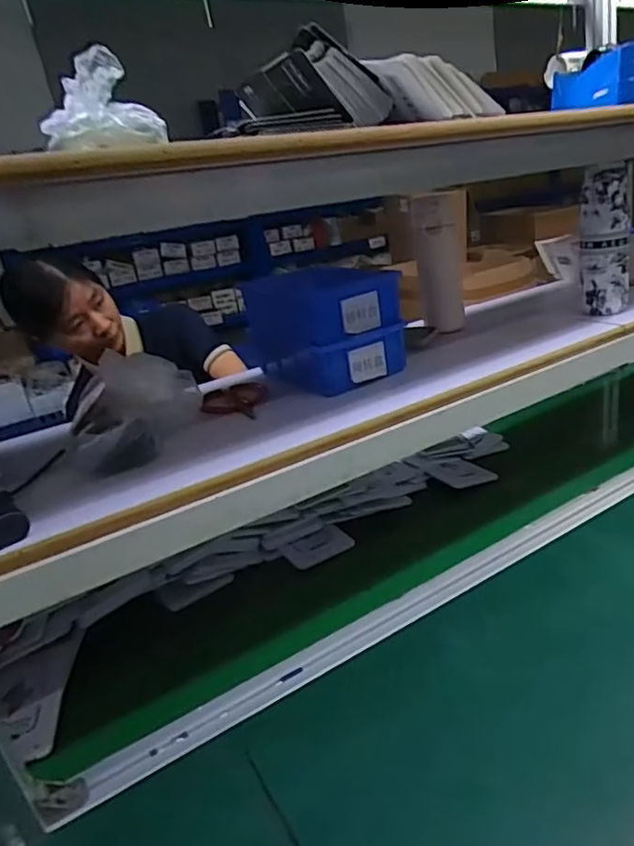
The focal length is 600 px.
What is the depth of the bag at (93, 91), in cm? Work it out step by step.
Edge pixels: (39, 125), (166, 125)
Real size ≈ 9.2 cm
Size in pixels = 166 - 39 = 127 px
Distance = focal length * real size / size in pixels = 600 * 9.2 / 127 = 43.5 cm
